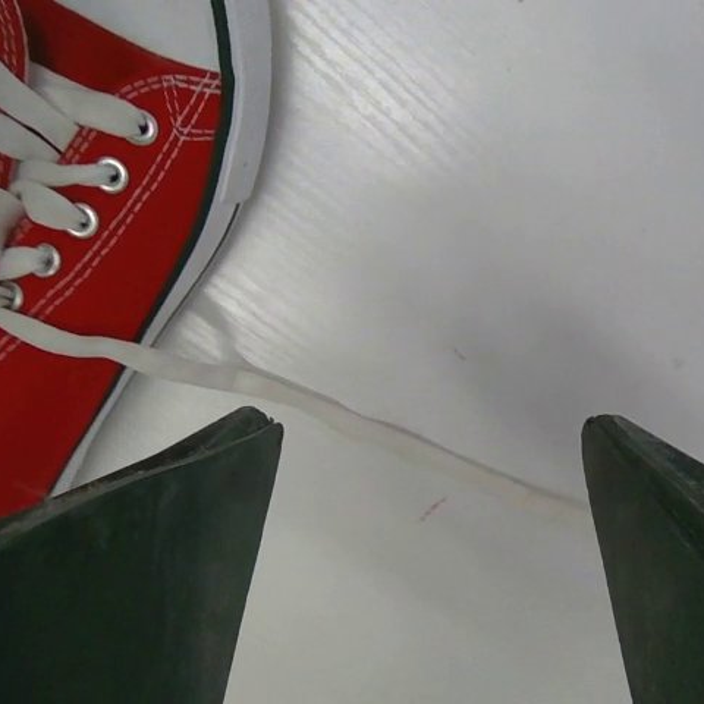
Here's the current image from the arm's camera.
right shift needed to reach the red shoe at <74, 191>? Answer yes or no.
No.
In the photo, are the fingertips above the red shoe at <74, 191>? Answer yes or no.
No.
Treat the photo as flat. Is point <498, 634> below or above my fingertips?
Below.
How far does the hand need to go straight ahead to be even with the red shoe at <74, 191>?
68 millimeters.
